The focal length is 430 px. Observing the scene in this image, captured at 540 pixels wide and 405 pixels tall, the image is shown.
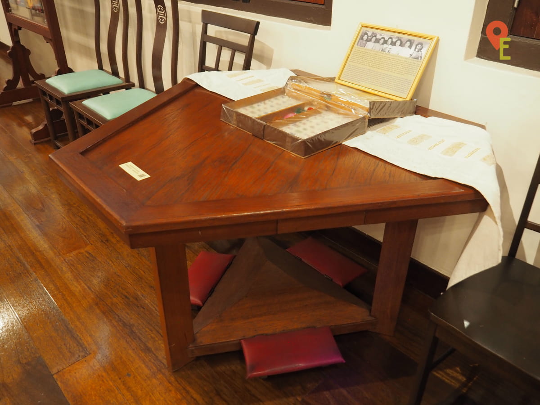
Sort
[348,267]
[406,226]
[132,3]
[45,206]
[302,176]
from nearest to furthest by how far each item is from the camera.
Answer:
[302,176] → [406,226] → [348,267] → [45,206] → [132,3]

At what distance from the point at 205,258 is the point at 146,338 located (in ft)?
1.33

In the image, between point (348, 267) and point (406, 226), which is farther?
point (348, 267)

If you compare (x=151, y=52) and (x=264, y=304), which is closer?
(x=264, y=304)

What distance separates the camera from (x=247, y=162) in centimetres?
112

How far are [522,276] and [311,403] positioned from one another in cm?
72

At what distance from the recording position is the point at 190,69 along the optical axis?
257 centimetres

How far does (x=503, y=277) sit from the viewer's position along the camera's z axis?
3.73ft

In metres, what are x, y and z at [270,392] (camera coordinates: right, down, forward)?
(0.00, 0.61, 1.38)

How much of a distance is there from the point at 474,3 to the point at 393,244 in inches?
30.3

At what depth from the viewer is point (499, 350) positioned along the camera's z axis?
94 centimetres

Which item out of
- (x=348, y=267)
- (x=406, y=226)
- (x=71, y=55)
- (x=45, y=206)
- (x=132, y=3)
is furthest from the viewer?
(x=71, y=55)

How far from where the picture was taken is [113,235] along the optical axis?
2092mm

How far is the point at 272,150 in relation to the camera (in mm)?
1182

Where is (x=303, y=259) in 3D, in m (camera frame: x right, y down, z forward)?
(0.15, 0.25, 1.87)

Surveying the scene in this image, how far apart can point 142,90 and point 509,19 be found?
1.85 m

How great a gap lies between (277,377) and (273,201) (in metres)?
0.74

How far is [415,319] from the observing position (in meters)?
1.67

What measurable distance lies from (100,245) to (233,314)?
2.88 feet

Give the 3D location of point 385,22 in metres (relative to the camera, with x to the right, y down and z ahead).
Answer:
(0.41, -0.65, 1.54)

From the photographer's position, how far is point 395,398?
137 centimetres

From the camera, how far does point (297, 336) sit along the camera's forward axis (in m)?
1.45

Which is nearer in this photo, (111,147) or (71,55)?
(111,147)
